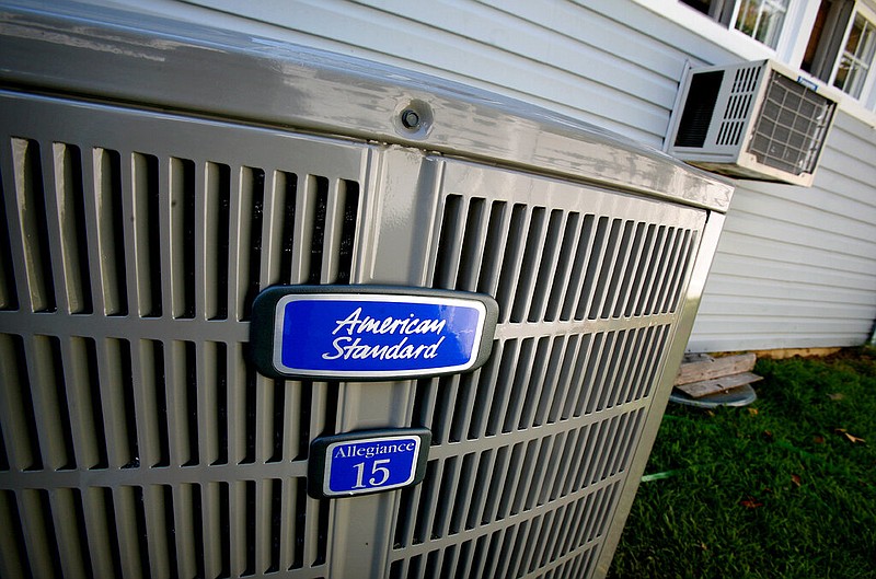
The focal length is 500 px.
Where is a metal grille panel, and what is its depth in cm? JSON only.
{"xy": [541, 371], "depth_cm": 42.2}
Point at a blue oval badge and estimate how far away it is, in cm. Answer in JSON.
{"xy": [370, 332], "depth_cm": 32.9}
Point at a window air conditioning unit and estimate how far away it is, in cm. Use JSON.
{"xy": [752, 122], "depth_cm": 164.1}
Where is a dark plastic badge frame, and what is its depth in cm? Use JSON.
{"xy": [278, 293], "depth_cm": 30.8}
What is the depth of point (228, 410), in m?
0.332
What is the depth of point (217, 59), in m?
0.272
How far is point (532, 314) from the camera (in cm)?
40.1
